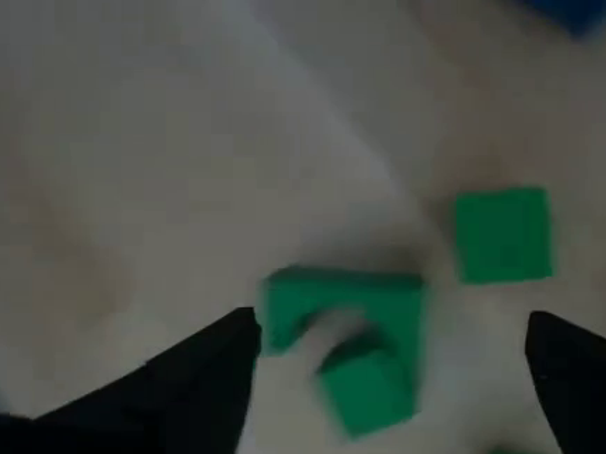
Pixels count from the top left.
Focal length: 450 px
Want the green block near column 501, row 218 farther from the image centre? Push it from which side, left or right? -> Left.
If the green cube near column 365, row 383 and the green block near column 501, row 218 were both pushed rightward across the camera's view, which of the green block near column 501, row 218 or the green cube near column 365, row 383 would be in the lead? -> The green block.
